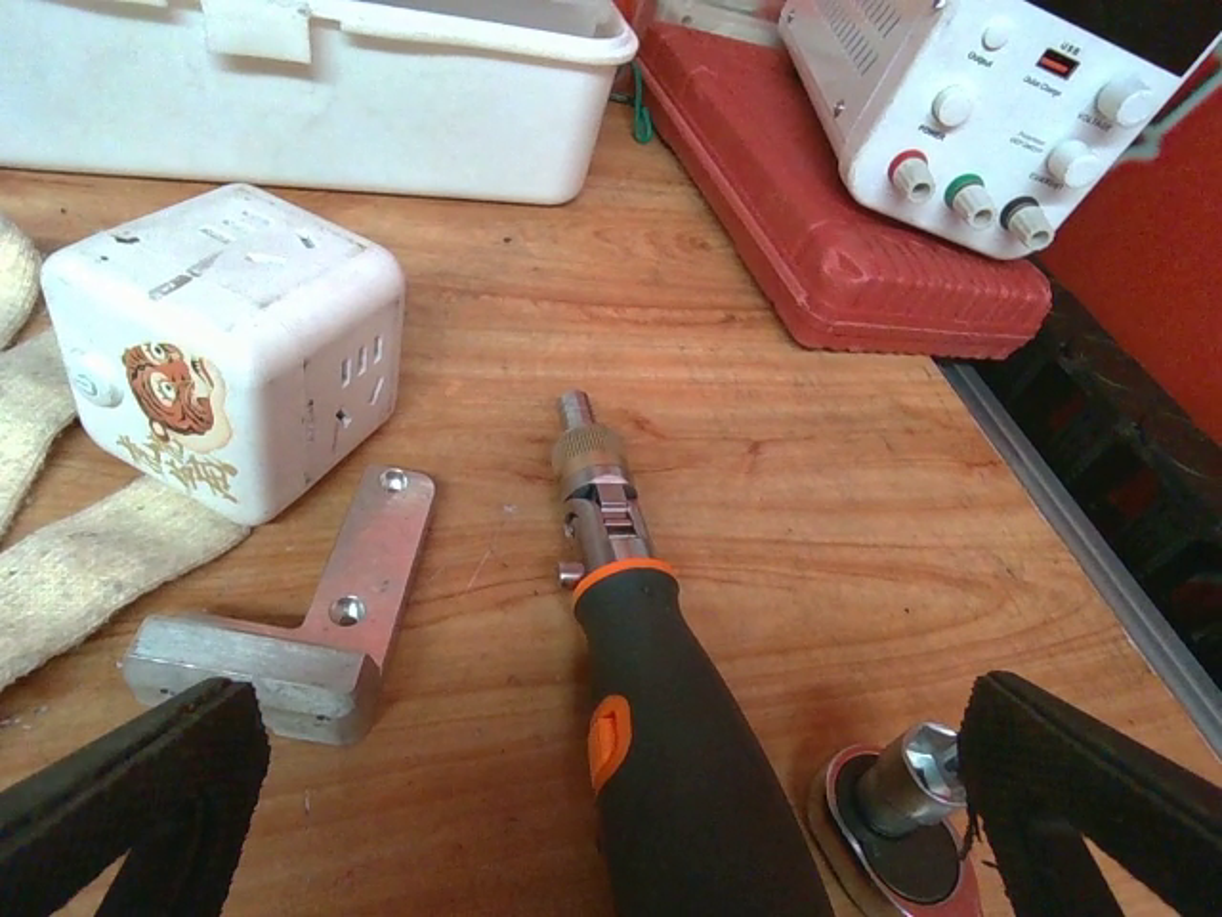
Query: What's the depth of the white power cube at pixel (x=226, y=323) in this frame? (in mm)
Result: 150
Query: is the white power cube at pixel (x=226, y=323) thinner than 63 millimetres across
Result: Nope
Query: The white power cube at pixel (x=226, y=323) and the small white box at pixel (x=472, y=100): distance? (in mm)
Result: 166
